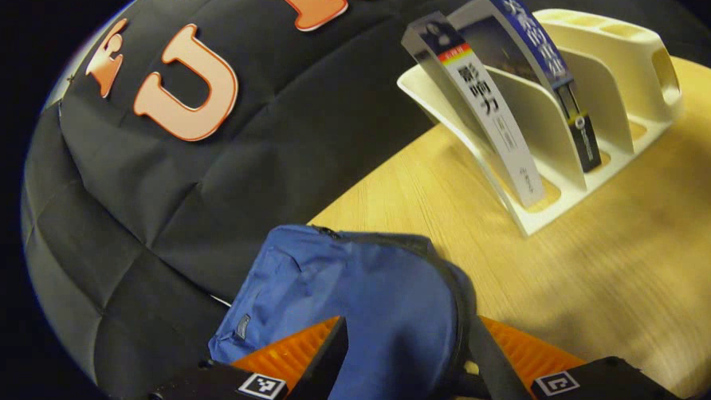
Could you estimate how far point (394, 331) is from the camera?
Roughly 19.2 centimeters from the viewpoint.

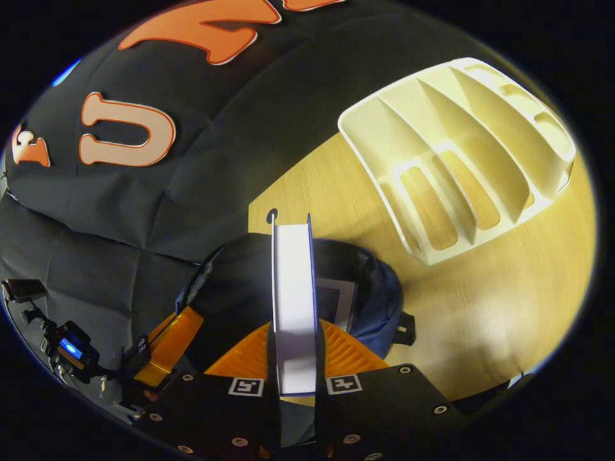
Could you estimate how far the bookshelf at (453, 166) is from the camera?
Roughly 28.1 centimeters from the viewpoint.

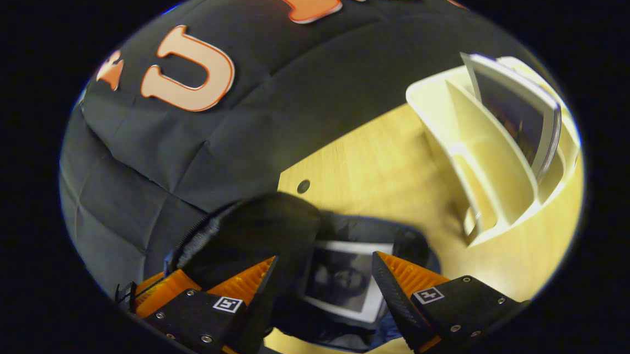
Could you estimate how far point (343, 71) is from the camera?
Roughly 35.2 centimeters from the viewpoint.

